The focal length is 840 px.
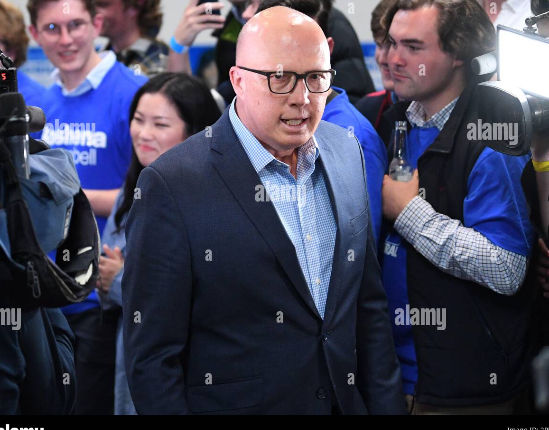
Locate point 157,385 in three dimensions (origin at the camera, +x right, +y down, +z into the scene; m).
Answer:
(-0.26, 0.38, 1.87)

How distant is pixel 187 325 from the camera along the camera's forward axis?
191cm

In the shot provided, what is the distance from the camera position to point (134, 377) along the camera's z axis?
6.25 feet

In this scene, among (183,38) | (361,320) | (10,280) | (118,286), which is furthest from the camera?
(183,38)

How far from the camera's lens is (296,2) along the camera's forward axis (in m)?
2.66

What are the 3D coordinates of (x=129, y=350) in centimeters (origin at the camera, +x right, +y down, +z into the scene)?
(-33, 31, 193)

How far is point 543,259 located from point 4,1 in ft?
8.43

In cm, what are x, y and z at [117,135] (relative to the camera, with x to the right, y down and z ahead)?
(-59, -30, 315)

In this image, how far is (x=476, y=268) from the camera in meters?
2.22

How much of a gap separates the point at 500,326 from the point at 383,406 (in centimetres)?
43

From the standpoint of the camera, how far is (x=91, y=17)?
3.38 meters

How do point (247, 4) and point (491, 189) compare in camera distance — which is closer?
point (491, 189)

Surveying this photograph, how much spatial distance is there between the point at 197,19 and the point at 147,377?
1884 mm

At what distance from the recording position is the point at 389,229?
2421 millimetres

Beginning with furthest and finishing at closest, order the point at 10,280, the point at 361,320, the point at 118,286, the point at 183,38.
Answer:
the point at 183,38 > the point at 118,286 > the point at 361,320 > the point at 10,280

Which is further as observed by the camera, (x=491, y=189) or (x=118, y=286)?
(x=118, y=286)

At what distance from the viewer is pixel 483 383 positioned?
2.27 m

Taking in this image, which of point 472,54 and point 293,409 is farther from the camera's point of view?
point 472,54

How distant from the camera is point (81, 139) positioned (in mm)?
3152

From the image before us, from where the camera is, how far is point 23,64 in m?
3.79

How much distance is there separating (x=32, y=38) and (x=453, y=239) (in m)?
3.44

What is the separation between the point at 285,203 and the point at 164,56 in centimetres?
198

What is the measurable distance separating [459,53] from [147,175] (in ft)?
3.38
